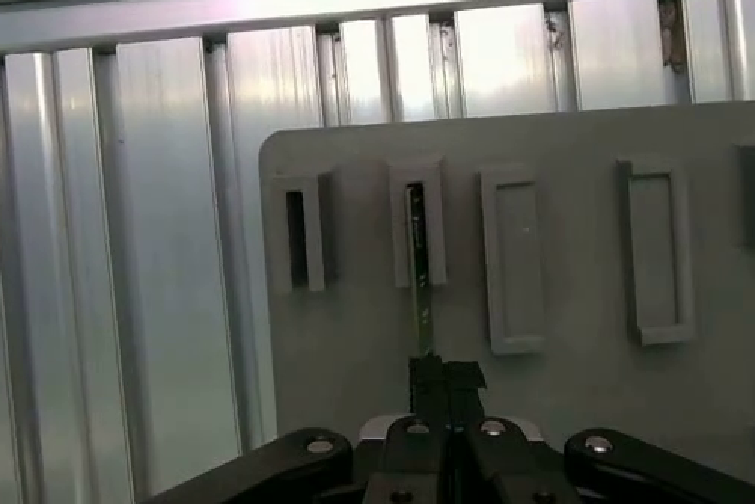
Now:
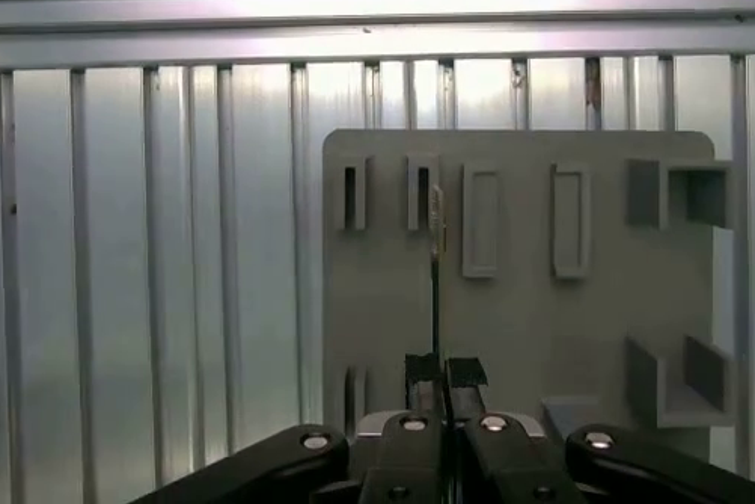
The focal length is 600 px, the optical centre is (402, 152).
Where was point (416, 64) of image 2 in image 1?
[396, 21]
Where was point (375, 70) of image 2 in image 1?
[336, 37]
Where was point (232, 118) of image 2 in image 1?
[121, 123]
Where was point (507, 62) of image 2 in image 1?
[536, 9]
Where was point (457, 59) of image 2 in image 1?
[458, 10]
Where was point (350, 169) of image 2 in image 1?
[295, 195]
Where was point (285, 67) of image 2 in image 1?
[195, 42]
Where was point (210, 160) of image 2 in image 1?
[91, 192]
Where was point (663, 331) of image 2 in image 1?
out of view
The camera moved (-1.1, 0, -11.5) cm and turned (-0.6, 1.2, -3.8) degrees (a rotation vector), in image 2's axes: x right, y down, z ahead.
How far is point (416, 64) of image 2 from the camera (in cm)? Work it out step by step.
In image 1: (396, 21)
Lens distortion: small
With the camera's turn undone = (396, 21) rotated by (0.6, -1.2, 3.8) degrees = (392, 14)
Disparity in y = 14 - 64 = -50 px
Pixels from centre = 14 - 152 = -138 px
Depth = (focal length · move down - pixels from centre · move ahead) / disparity = (600 · 0 - (-138) · (-11.5)) / (-50) = (0 - 1587) / (-50) = -1587 / (-50) = 31.7 cm
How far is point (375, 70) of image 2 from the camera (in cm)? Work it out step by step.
In image 1: (336, 37)
Lens distortion: small
With the camera's turn undone = (336, 37) rotated by (0.6, -1.2, 3.8) degrees = (331, 26)
Disparity in x = 331 - 375 = -44 px
Pixels from centre = 331 - 402 = -71 px
Depth = (focal length · move right - pixels from centre · move ahead) / disparity = (600 · (-1.1) - (-71) · (-11.5)) / (-44) = (-660 - 816.5) / (-44) = -1476.5 / (-44) = 33.6 cm
